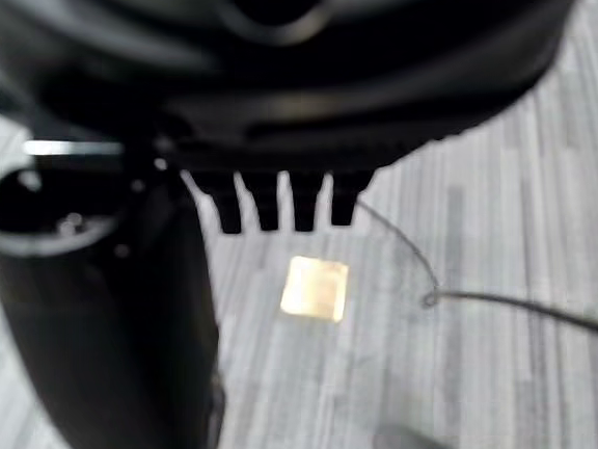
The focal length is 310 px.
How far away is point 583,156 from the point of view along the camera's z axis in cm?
70.7

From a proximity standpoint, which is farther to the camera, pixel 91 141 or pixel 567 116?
pixel 567 116

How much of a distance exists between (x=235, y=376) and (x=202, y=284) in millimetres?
603

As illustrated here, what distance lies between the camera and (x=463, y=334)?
1.917 ft

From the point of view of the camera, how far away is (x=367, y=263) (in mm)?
672

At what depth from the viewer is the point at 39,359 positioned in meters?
0.074

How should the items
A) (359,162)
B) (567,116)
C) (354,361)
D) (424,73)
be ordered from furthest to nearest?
1. (567,116)
2. (354,361)
3. (359,162)
4. (424,73)

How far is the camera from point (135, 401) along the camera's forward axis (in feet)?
0.277

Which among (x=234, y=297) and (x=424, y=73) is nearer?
(x=424, y=73)

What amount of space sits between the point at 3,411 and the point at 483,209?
114.8cm

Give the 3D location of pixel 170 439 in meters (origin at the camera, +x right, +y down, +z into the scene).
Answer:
(-0.040, 0.066, 0.096)

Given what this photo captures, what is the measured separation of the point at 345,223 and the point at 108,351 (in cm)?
10.1

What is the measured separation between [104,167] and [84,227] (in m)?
0.013

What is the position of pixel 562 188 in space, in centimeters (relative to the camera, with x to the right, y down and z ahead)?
(57.5, -7.8, 68.7)

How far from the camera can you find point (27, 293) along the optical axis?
65 mm

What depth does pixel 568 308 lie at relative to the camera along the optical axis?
57.9 centimetres

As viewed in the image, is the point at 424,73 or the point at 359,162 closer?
the point at 424,73

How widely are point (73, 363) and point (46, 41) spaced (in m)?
0.068

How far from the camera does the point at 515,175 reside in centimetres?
71.4

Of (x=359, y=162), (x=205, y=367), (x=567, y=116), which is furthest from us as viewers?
(x=567, y=116)

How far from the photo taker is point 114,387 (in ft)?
0.263

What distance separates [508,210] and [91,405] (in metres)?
0.792

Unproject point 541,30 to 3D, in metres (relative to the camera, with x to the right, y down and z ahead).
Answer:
(0.038, -0.031, 0.050)
